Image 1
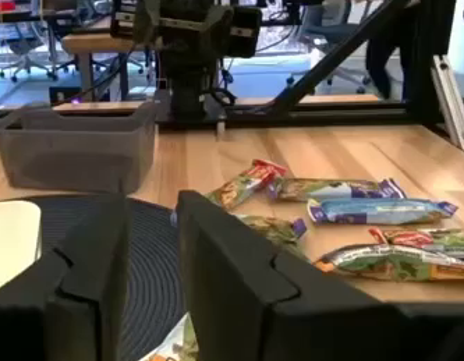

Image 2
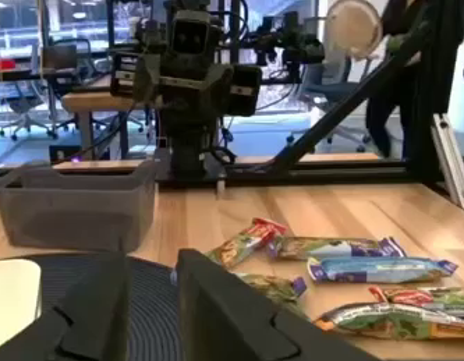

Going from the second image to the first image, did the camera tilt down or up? down
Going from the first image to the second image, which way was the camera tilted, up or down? up
